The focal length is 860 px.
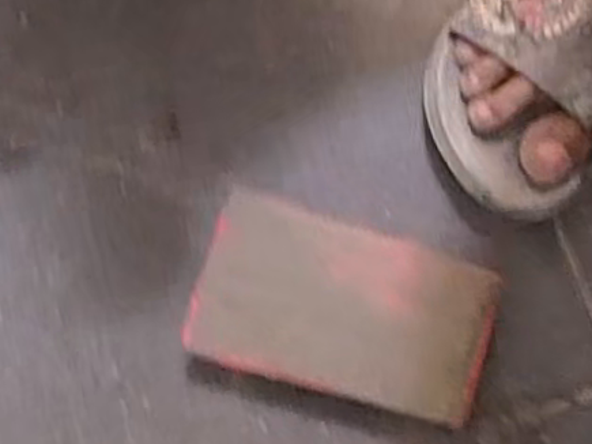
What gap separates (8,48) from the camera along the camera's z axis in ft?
1.69

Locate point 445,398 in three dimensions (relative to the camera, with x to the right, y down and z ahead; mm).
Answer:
(77, 90, 437)

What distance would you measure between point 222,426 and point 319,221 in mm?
123

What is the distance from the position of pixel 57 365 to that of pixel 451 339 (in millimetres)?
215

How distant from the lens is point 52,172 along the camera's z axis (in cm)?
49.4

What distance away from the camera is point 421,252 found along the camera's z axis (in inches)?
17.91

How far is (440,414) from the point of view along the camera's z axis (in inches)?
17.21

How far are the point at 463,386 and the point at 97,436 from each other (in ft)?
0.65

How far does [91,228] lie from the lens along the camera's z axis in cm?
48.7

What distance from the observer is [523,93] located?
45.8 centimetres

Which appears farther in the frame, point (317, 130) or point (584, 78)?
point (317, 130)

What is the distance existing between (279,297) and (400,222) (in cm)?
8.5

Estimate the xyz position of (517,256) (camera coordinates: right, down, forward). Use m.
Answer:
(0.125, 0.019, 0.479)

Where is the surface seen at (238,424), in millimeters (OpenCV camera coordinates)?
(-31, 110, 466)

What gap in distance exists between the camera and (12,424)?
46.7 cm

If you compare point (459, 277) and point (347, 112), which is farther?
point (347, 112)

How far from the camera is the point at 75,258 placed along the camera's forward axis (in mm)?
485

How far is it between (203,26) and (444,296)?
221mm

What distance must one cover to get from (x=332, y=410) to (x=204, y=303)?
0.09 m

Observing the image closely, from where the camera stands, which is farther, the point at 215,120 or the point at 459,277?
the point at 215,120

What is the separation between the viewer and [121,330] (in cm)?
47.8
